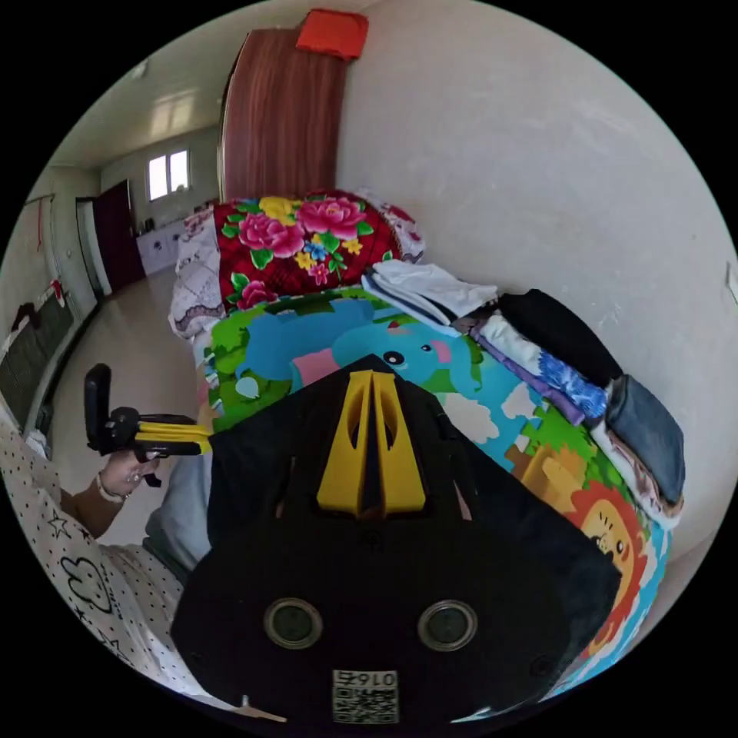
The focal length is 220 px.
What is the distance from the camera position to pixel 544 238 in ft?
2.093

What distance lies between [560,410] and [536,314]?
310 millimetres

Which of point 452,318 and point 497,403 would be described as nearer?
point 497,403

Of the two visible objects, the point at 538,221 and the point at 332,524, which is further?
the point at 538,221

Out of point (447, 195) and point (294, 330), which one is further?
point (447, 195)

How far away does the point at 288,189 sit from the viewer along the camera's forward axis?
118.4cm

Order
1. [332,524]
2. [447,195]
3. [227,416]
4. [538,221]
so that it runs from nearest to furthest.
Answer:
1. [332,524]
2. [227,416]
3. [538,221]
4. [447,195]

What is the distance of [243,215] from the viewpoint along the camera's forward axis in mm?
711

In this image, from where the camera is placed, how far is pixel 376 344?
2.102 feet

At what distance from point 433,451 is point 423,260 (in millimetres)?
1336

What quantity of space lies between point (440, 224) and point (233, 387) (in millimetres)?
1244

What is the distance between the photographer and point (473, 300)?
0.725 metres

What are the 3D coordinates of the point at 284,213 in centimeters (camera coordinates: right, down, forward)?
(-42.5, -78.2, 81.9)

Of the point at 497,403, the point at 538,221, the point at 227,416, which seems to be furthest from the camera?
the point at 538,221

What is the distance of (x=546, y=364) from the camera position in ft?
1.628

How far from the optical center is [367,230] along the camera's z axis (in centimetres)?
90.0

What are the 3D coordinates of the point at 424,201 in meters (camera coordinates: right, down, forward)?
(0.303, -1.007, 0.986)

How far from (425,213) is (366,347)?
100.8 cm

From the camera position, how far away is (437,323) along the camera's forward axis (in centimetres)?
72.1

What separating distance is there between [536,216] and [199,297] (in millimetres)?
1364

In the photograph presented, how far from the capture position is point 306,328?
65.4cm

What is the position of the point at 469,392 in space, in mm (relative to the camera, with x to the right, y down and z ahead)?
(257, 43, 537)

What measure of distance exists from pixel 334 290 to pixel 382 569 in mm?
941
